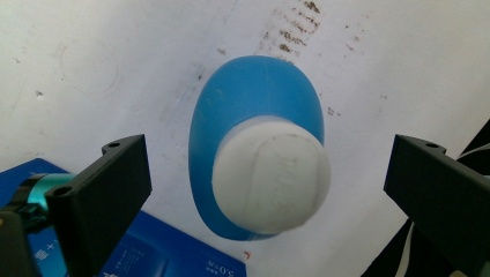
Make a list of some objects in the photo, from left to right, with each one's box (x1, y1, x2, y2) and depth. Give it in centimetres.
blue box: [0, 158, 246, 277]; 23.1 cm
blue bottle with white cap: [188, 57, 331, 240]; 6.8 cm

